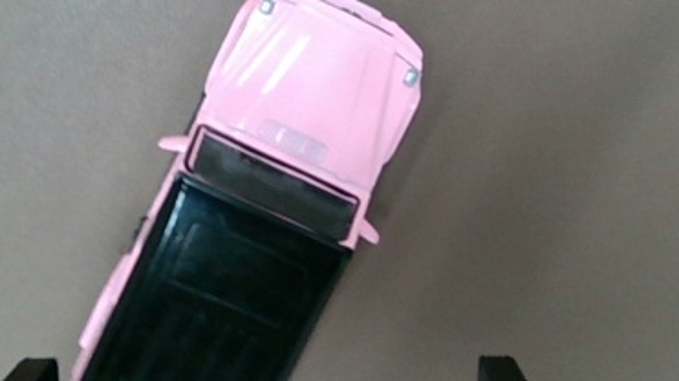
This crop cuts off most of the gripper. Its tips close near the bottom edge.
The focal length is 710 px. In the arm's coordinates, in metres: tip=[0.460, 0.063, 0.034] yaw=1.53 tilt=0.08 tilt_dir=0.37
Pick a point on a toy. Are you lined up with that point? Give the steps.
Toy: pixel (255, 279)
Going straight down, the gripper lands at: (270, 369)
Error right in the image ~ -0.003 m
Error up in the image ~ 0.024 m
Image right, in the arm's axes = (cos(yaw), sin(yaw)) = (cos(1.53), sin(1.53)) = (0.041, 0.999)
Image up, in the arm's axes = (-sin(yaw), cos(yaw)) = (-0.999, 0.041)
Move = error right * image right + error up * image up = -0.003 * (0.041, 0.999) + 0.024 * (-0.999, 0.041) = (-0.024, -0.002) m
New position = tip + move = (0.460, 0.063) + (-0.024, -0.002) = (0.436, 0.061) m
Length of the move = sqrt((-0.024)**2 + (-0.002)**2) = 0.024 m
Lined up (within 0.02 m)? 0.024 >= 0.02, so no
